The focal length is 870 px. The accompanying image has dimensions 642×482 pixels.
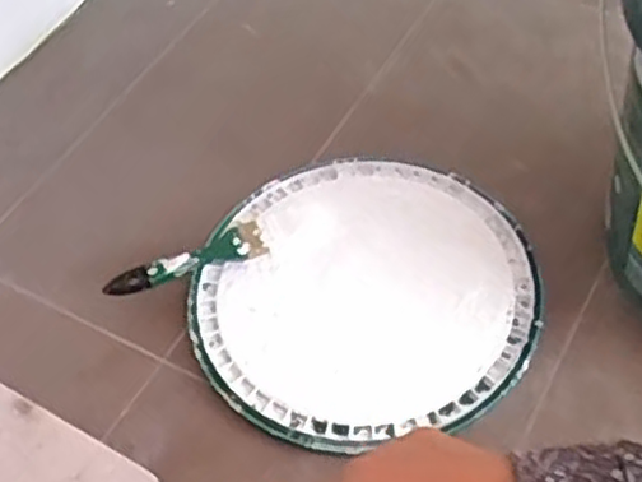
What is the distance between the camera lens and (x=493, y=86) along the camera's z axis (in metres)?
0.979

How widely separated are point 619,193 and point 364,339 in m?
0.246

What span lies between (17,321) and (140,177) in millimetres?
196

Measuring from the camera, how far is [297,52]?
107.6cm

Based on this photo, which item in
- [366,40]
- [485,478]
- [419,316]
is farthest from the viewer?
[366,40]

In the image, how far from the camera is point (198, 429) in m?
0.722

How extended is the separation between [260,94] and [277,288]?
1.034 ft

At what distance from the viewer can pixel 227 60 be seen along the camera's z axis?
1028mm

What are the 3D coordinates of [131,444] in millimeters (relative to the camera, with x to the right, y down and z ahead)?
(-156, 168, 727)

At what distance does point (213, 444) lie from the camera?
71.0cm

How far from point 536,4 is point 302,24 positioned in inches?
11.46

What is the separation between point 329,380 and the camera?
2.418ft

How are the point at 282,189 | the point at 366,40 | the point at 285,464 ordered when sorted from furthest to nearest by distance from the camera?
the point at 366,40
the point at 282,189
the point at 285,464

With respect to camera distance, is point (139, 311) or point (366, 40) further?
point (366, 40)

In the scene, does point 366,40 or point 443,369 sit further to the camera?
point 366,40

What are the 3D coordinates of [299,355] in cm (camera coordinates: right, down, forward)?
(-1.8, 9.8, 75.5)

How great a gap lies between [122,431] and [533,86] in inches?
21.96

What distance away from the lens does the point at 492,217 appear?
0.835m

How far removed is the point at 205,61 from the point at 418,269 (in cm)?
38.7

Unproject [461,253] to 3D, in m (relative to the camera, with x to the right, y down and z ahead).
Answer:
(0.130, 0.011, 0.806)

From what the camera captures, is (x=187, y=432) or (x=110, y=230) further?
(x=110, y=230)

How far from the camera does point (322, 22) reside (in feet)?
3.584

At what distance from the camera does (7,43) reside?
1.124 metres
